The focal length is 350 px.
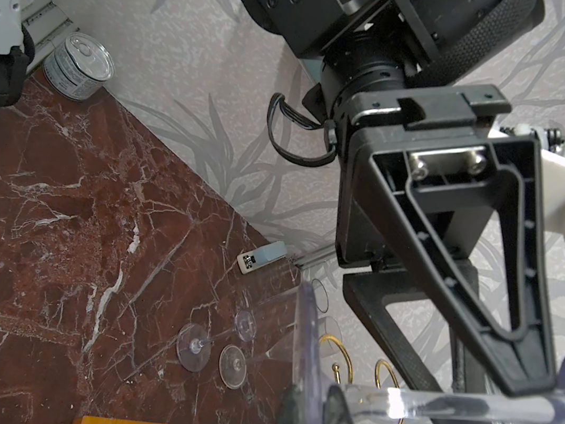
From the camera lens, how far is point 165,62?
678 mm

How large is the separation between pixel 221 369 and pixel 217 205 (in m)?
0.31

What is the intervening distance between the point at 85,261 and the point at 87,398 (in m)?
0.16

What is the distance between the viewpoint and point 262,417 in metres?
0.67

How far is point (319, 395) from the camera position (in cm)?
8.7

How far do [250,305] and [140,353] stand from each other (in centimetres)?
26.7

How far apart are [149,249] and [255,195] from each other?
0.34m

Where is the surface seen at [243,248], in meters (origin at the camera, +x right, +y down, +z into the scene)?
(-0.085, 0.076, 0.812)

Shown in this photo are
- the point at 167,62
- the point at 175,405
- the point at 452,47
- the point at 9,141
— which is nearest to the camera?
the point at 452,47

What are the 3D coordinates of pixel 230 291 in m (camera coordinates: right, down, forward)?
(-0.101, 0.147, 0.724)

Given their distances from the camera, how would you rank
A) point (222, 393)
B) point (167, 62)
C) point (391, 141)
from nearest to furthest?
point (391, 141)
point (222, 393)
point (167, 62)

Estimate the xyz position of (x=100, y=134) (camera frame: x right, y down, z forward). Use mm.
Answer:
(-295, -120, 602)

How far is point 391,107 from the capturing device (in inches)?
5.49

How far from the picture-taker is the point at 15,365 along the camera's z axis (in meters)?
0.40

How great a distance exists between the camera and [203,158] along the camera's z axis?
2.716 ft

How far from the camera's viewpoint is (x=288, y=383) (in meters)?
0.77

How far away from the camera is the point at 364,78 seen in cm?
19.4

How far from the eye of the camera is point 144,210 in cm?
61.8

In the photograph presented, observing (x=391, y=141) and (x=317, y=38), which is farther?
(x=317, y=38)

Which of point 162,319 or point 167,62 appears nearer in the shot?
point 162,319

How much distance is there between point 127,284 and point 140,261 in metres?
0.04

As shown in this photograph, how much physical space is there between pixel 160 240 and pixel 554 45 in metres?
0.78

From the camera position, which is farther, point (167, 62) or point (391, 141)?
point (167, 62)
